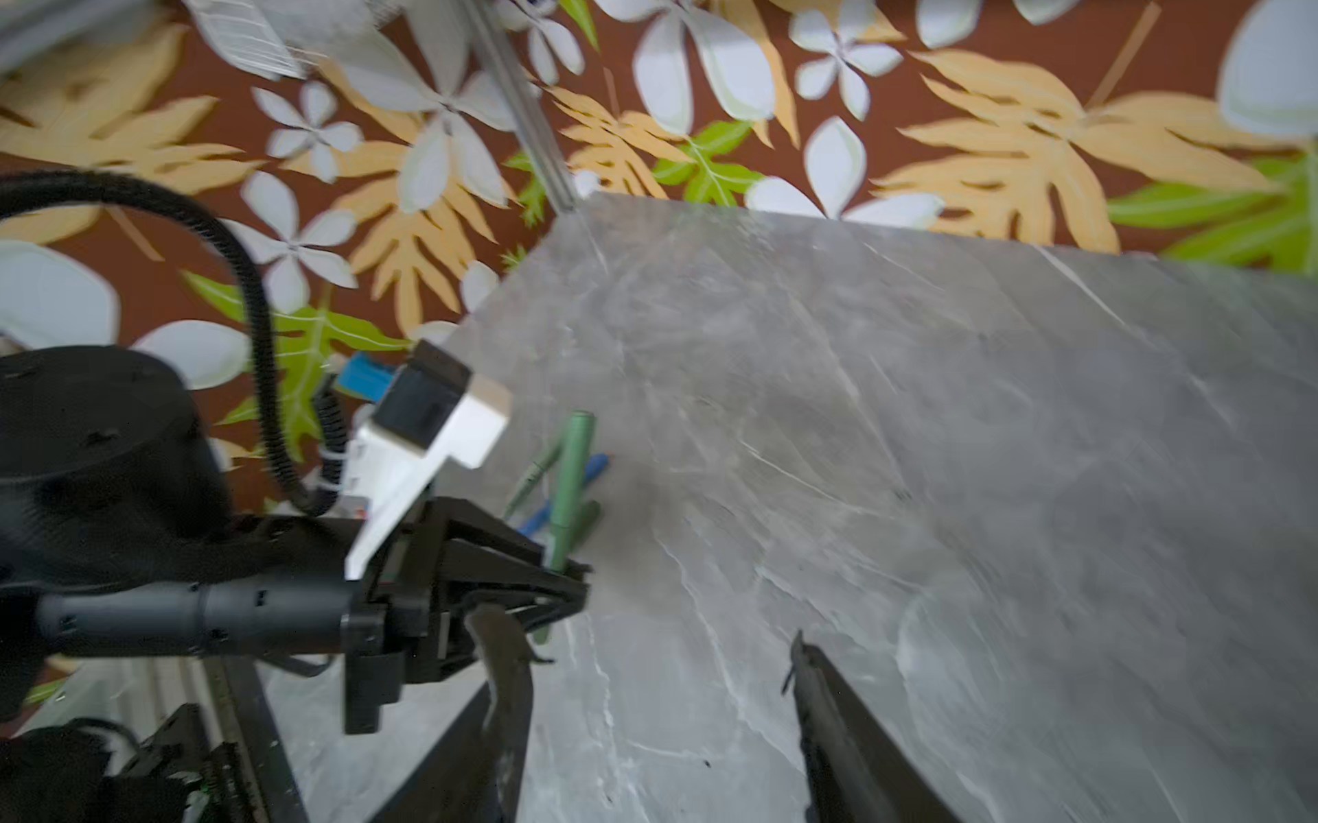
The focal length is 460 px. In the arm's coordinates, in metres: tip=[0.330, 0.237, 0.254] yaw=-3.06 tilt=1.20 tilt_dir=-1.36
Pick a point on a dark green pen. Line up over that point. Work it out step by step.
Dark green pen: at (533, 470)
Where the gripper would land: (788, 774)
Gap right in the picture: about -0.202 m
Gap up in the picture: about 0.232 m
Picture right, in the arm's axes = (cos(yaw), sin(yaw)) = (cos(-3.06), sin(-3.06)) = (-0.997, -0.082)
Picture up, in the arm's axes = (-sin(yaw), cos(yaw)) = (0.082, -0.997)
Move = gap right * picture right + gap up * picture up = -0.202 * (-0.997, -0.082) + 0.232 * (0.082, -0.997) = (0.220, -0.215) m
Goal = tip + move = (0.330, 0.237) + (0.220, -0.215) = (0.550, 0.022) m
Distance to move = sqrt(0.220^2 + (-0.215)^2) = 0.308 m
Already lined up (within 0.02 m)? 0.308 >= 0.02, so no
